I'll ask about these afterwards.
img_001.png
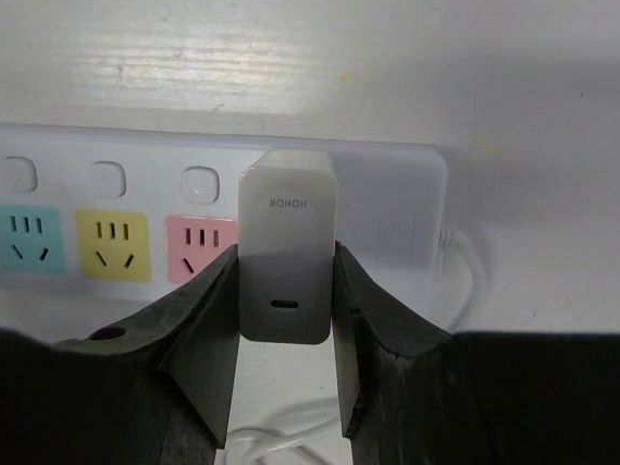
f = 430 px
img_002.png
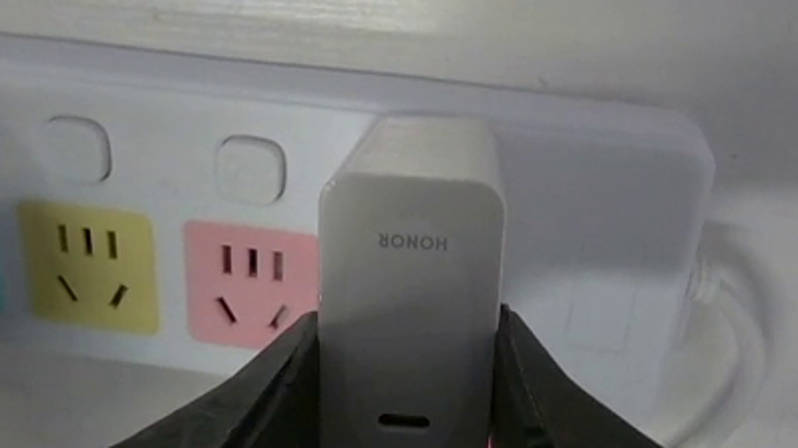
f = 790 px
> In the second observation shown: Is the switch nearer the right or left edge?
Left.
